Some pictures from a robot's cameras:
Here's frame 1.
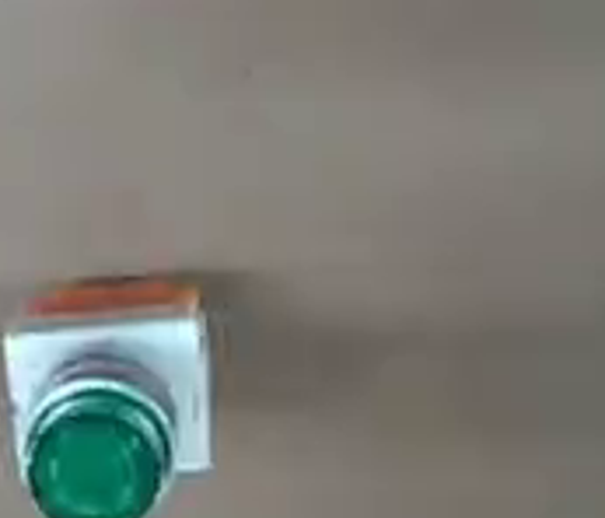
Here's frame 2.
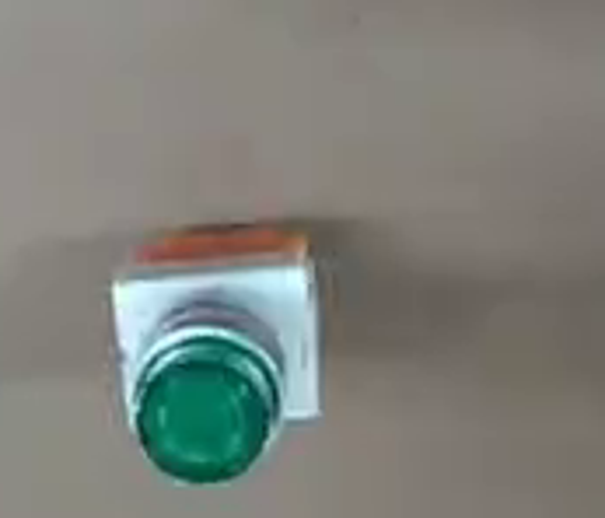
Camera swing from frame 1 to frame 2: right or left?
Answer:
left
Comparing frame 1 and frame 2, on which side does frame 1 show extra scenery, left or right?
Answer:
right
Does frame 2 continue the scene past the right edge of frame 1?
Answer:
no
